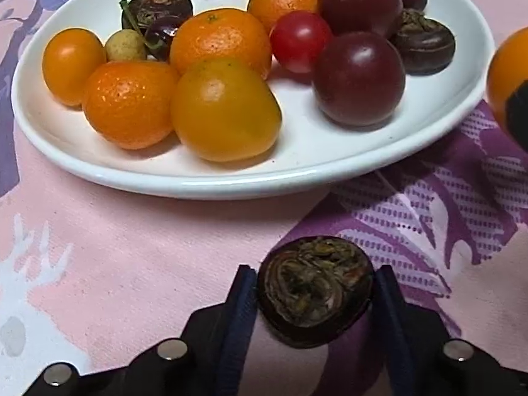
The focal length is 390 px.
The true width of the dark brown fruit at pixel (313, 289) is 3.6 cm.
The white plate is at a depth of 15.3 cm.
distance from the dark brown fruit at pixel (313, 289) to the white plate at pixel (313, 153) is roughly 6.2 cm
Seen from the camera, the orange fruit at pixel (128, 96) lies at a depth of 12.8 cm.
